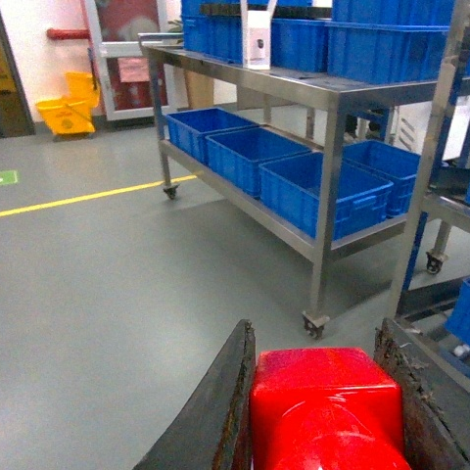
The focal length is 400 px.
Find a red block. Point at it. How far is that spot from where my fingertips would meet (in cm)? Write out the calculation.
Where the fingertips would meet: at (315, 334), depth: about 10.1 cm
Red block: at (326, 406), depth: about 7.7 cm
Forward = object depth - fingertip depth = 7.7 - 10.1 = -2.4 cm
Right of the fingertips: about 0.0 cm
Down from the fingertips: about 0.9 cm
Straight-line distance = sqrt(forward^2 + right^2 + down^2) = sqrt((-2.4)^2 + 0.0^2 + 0.9^2) = 2.6 cm
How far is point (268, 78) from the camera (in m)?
1.277
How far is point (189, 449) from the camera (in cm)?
6.2
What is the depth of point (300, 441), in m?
0.070
